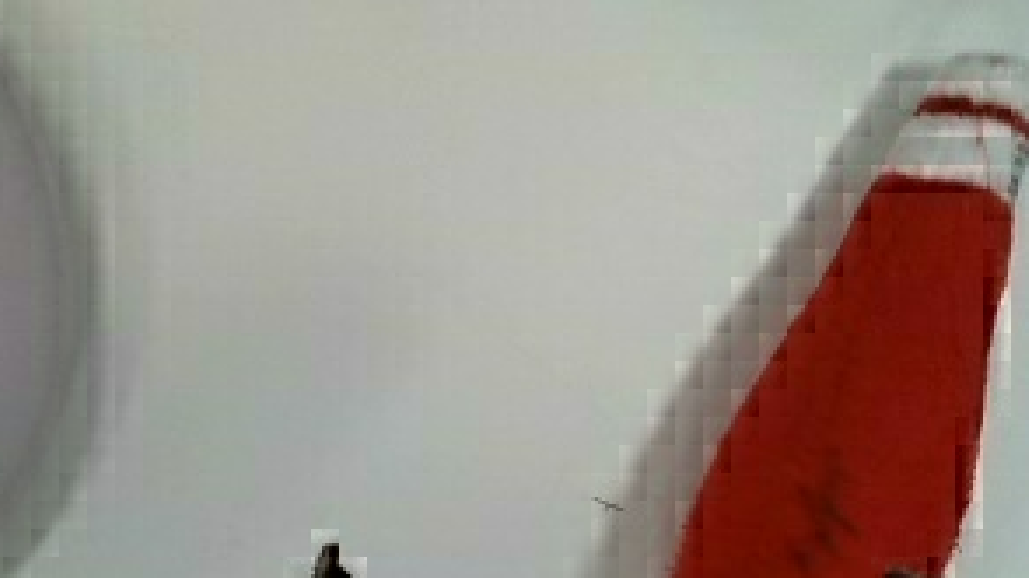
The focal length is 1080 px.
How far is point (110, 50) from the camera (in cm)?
28.2
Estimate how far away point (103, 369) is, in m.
0.28
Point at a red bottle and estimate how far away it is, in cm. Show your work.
Pixel: (848, 471)
Endpoints: (777, 352), (975, 442)
Apparent size = √((975 − 777)² + (442 − 352)²) = 217 px
True size ≈ 5.0 cm
Depth = focal length × true size ÷ apparent size = 1080 × 5.0 ÷ 217 = 24.9 cm
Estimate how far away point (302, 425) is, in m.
0.28
